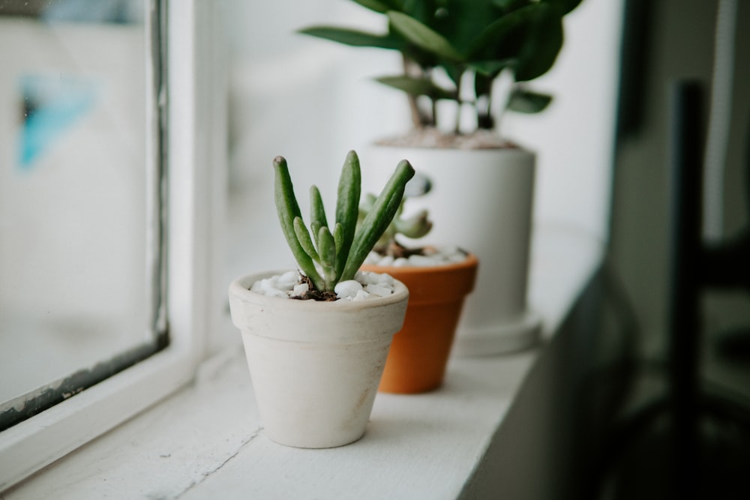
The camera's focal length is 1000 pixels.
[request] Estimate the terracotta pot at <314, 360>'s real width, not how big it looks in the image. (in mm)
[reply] Just about 80 mm.
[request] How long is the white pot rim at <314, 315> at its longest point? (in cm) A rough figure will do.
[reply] Roughly 8 cm at its longest.
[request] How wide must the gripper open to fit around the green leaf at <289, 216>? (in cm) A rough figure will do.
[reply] Looks like 1 cm.
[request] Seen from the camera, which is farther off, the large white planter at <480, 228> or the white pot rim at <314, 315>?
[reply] Farther: the large white planter
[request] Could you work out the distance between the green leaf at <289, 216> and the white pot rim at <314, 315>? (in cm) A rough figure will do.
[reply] Approximately 5 cm.
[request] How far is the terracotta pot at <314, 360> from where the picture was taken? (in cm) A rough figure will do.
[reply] I'd estimate 46 cm.
